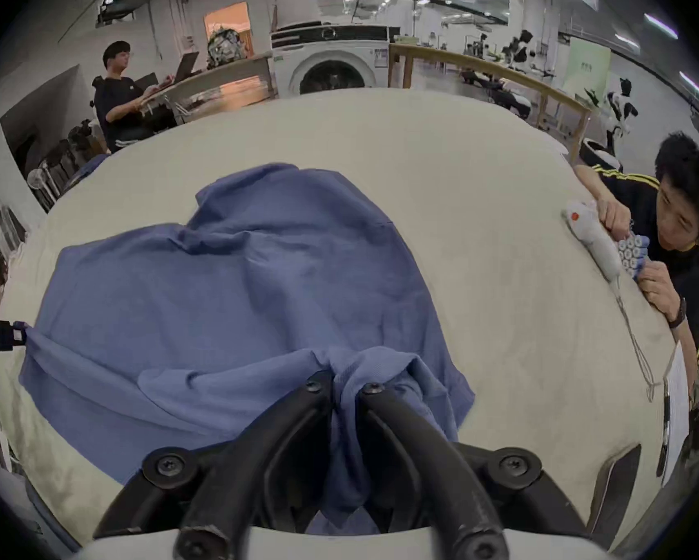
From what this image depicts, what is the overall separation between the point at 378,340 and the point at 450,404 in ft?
0.217

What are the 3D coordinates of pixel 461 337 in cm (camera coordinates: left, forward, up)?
(-8.6, 16.3, -4.4)

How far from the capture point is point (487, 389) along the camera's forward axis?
13.9 cm

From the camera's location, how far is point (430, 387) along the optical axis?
0.116 meters

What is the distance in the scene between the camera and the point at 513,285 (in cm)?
18.5

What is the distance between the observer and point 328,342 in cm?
15.4

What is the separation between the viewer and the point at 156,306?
0.595ft

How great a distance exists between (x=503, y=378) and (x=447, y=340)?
0.182ft

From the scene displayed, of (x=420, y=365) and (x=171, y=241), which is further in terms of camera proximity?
(x=171, y=241)

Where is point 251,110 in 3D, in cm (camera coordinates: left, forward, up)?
(28.9, 52.7, 50.0)

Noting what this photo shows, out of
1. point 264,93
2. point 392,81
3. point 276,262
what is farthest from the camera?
point 264,93

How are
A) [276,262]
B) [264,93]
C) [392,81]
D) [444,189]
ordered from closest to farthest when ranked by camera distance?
[276,262] → [444,189] → [392,81] → [264,93]

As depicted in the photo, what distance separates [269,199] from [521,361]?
0.273m

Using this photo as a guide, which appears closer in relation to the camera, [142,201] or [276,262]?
[276,262]

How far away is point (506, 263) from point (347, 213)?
0.166 m

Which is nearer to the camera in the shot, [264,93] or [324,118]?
[324,118]

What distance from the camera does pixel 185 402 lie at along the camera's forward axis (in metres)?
0.114

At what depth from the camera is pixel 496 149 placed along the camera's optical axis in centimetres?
34.5

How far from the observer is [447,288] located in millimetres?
186

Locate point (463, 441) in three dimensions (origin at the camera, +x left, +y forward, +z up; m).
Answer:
(-0.078, 0.121, -0.109)

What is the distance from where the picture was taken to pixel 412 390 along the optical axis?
0.374 ft

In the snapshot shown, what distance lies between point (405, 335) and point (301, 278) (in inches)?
3.54

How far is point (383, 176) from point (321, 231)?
0.433 ft
